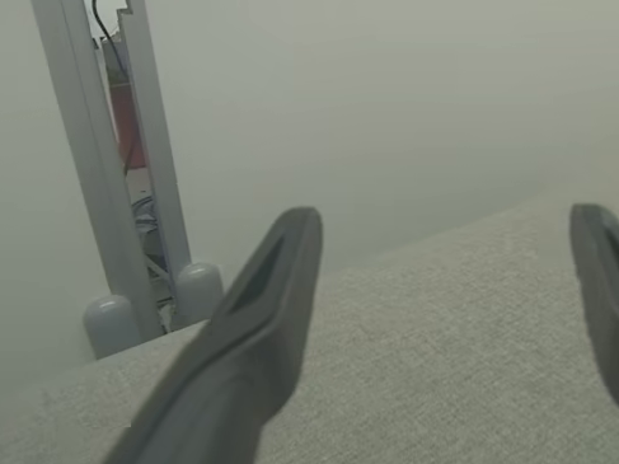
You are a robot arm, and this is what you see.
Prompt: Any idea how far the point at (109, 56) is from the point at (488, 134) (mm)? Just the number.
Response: 394

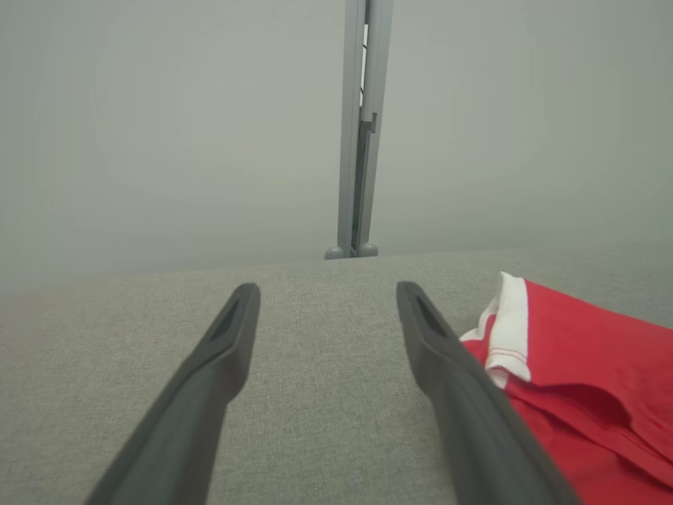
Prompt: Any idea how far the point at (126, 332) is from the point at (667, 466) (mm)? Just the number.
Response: 388

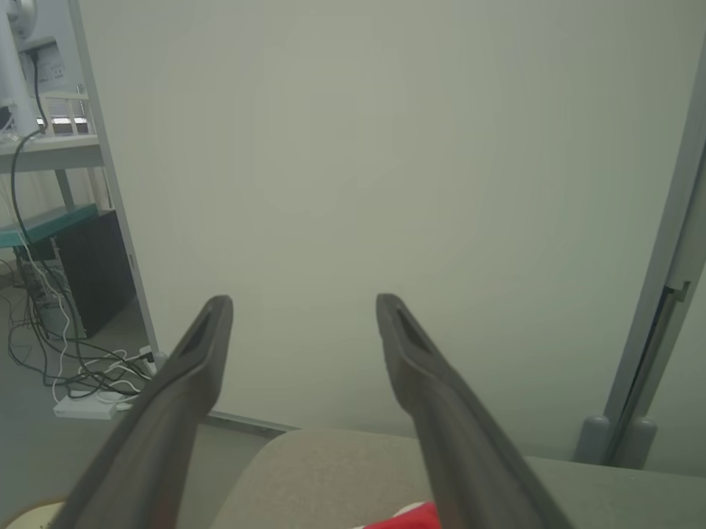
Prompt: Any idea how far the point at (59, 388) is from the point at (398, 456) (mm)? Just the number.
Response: 1179

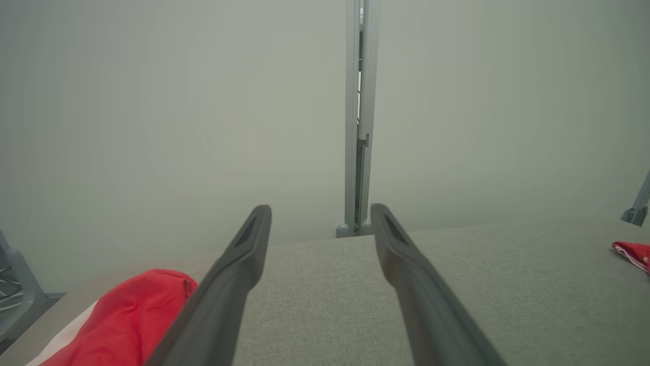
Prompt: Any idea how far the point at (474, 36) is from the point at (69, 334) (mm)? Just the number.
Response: 910

